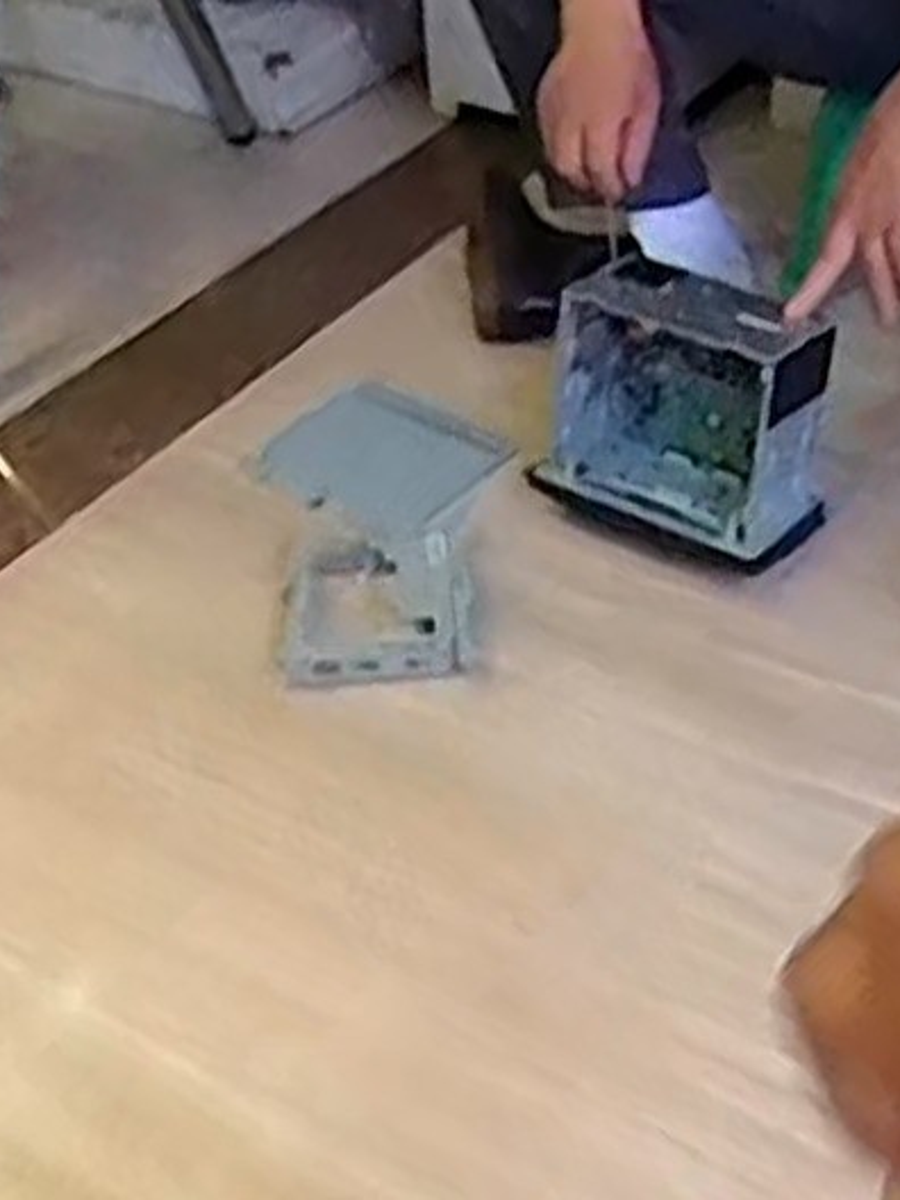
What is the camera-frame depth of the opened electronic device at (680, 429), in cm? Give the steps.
Edges: (551, 405), (824, 502)
Actual size across the view ≈ 21.3 cm
Apparent size = √((824 − 551)² + (502 − 405)²) = 290 px
Focal length ≈ 1650 px
Depth = focal length × actual size ÷ apparent size = 1650 × 21.3 ÷ 290 = 121.2 cm
